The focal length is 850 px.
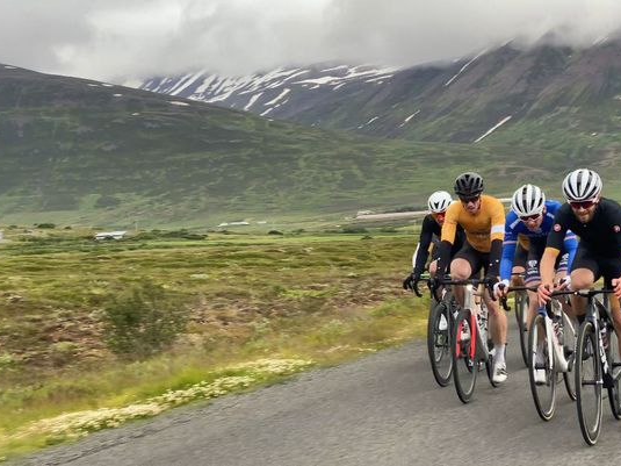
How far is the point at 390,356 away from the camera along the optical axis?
14.6 metres

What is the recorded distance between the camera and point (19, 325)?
29810 mm

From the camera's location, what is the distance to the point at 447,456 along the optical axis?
801 cm

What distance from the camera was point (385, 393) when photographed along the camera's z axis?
36.6 feet

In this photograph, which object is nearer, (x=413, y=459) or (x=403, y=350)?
(x=413, y=459)

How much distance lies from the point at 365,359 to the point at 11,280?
35233mm

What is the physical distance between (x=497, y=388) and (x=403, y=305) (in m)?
12.2

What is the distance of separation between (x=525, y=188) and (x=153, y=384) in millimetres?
6570

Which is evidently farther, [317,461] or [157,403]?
[157,403]

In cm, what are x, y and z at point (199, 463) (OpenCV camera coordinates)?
(-109, 225, 836)

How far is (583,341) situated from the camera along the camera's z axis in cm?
816

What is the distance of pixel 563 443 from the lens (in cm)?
818

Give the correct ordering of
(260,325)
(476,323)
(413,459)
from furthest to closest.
(260,325), (476,323), (413,459)

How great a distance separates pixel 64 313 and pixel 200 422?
943 inches

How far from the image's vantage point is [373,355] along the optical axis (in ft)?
49.2

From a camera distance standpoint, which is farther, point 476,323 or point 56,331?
point 56,331

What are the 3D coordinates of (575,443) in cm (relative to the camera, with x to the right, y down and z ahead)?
(255, 202, 814)

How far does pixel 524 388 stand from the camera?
10921mm

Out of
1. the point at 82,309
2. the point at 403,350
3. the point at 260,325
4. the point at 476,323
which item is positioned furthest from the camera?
the point at 82,309

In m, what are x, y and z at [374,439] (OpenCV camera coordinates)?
(0.66, 2.13, 8.76)

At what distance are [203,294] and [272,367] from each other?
23694 mm

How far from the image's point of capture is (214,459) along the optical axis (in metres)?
8.46

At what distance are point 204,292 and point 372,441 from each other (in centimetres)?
2997
